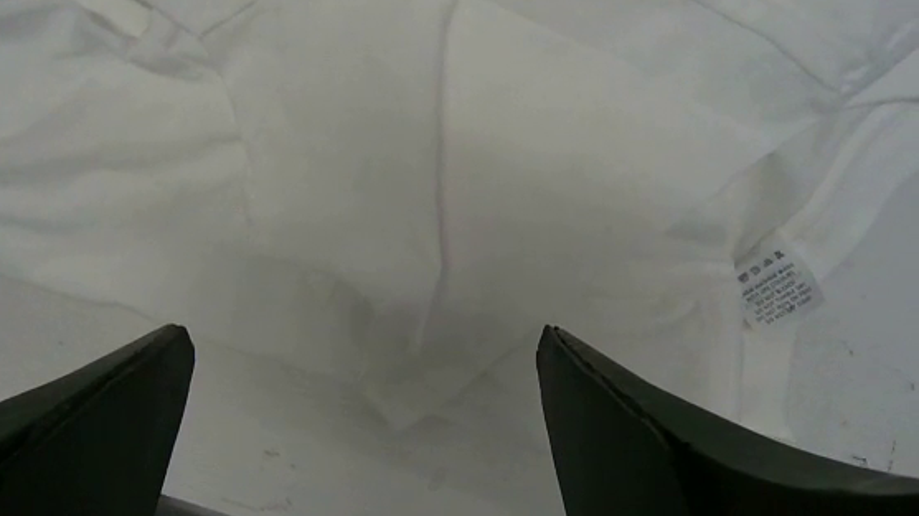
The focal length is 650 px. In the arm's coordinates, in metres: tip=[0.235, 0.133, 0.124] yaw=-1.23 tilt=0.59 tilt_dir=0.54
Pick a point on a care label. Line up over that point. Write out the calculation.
Care label: pixel (777, 286)
Where the gripper would land: (413, 225)
Gap right in the picture ≈ 0.138 m
Gap up in the picture ≈ -0.018 m
Picture right, in the arm's axes = (cos(yaw), sin(yaw)) = (cos(-1.23), sin(-1.23)) = (0.334, -0.942)
Picture up, in the arm's axes = (-sin(yaw), cos(yaw)) = (0.942, 0.334)
Move = gap right × picture right + gap up × picture up = 0.138 × (0.334, -0.942) + (-0.018) × (0.942, 0.334) = (0.029, -0.136) m
New position = tip + move = (0.235, 0.133) + (0.029, -0.136) = (0.264, -0.003) m
Distance to move = √(0.029² + (-0.136)²) = 0.139 m
Lined up before the move (within 0.02 m)? 0.139 ≥ 0.02, so no
